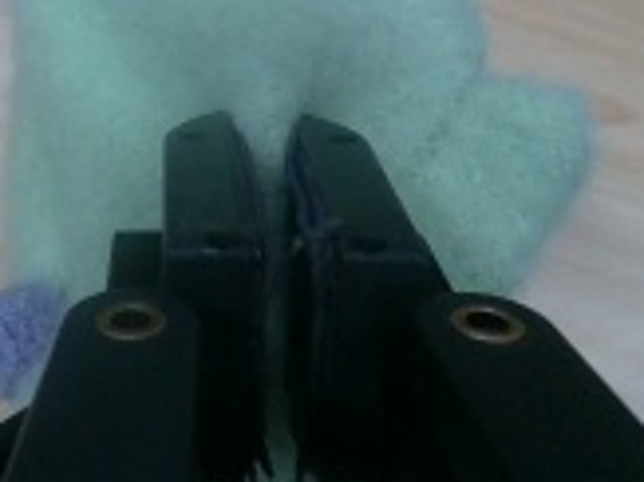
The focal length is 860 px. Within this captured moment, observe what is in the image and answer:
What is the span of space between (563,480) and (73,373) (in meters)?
0.034

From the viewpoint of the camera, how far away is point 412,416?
0.256 ft

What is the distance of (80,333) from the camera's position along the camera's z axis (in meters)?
0.068

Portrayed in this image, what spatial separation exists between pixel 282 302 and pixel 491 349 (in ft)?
0.085

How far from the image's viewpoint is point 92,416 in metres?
0.060

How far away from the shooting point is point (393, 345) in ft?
0.263

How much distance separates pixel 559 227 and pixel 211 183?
0.525ft

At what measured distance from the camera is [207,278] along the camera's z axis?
77mm

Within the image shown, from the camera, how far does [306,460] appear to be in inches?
3.31

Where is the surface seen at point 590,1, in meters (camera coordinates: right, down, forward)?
(0.076, -0.069, 0.258)

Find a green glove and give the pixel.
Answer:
(242, 53)

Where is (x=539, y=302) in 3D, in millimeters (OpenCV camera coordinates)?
(52, 14, 225)

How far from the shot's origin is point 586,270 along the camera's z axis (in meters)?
0.230

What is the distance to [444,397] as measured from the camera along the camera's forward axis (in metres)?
0.069
